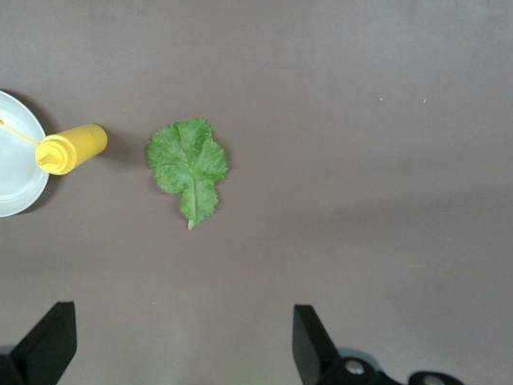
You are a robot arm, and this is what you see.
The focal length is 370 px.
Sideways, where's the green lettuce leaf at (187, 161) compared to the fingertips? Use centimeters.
2.3 cm left
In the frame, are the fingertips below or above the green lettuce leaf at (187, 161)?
below
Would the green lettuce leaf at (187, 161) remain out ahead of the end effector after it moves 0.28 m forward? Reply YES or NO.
YES
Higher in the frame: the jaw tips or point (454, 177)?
point (454, 177)
